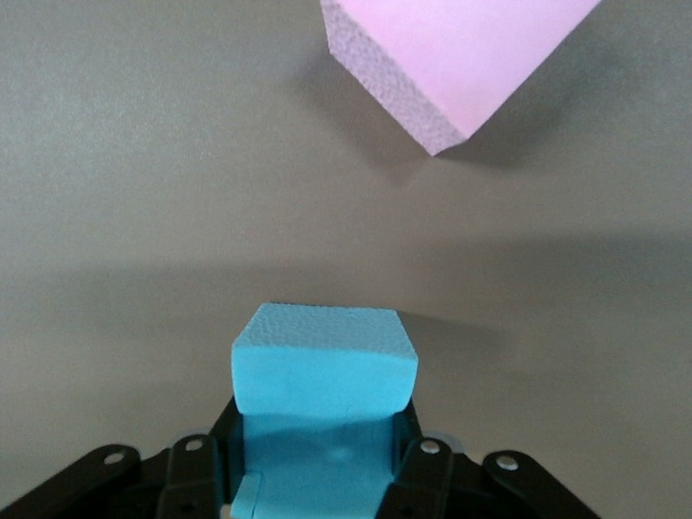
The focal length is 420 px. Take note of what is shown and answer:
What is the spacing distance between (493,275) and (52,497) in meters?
0.16

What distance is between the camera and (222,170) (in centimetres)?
17.7

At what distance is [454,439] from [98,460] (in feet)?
0.47

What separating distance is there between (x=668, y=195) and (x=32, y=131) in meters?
0.27

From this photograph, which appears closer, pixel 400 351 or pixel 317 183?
pixel 400 351

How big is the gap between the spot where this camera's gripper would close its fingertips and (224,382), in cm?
5.6

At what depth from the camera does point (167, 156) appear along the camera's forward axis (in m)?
0.18

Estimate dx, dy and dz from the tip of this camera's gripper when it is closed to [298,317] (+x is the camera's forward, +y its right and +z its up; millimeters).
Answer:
(-2, -9, 42)

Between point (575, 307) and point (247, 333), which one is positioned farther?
point (575, 307)

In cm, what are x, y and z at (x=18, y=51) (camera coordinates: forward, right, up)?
(17.2, -13.6, 8.8)

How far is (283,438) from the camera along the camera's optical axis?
131 mm

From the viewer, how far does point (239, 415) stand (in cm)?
13.5

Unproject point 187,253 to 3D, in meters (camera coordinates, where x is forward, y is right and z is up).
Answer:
(0.184, -0.071, 0.005)

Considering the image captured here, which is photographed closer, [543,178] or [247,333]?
[247,333]

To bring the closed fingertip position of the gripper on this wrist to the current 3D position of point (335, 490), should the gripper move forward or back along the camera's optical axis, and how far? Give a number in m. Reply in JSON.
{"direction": "back", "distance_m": 0.031}

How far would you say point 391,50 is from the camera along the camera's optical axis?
0.11m

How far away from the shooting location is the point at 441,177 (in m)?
0.17

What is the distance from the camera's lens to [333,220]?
0.585 ft

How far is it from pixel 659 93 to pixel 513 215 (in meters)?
0.07

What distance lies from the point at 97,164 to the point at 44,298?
6.7 centimetres

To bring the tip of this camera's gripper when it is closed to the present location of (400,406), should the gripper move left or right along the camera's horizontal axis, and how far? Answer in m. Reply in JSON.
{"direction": "right", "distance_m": 0.026}

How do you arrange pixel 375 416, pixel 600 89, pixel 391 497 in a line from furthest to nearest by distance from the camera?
pixel 600 89 → pixel 375 416 → pixel 391 497

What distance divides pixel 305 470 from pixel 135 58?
172 mm

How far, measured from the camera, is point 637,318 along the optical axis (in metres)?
0.18

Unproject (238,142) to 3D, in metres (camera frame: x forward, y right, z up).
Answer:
(0.174, -0.046, 0.051)

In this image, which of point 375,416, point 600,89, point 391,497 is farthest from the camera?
point 600,89

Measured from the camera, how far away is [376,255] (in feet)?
0.59
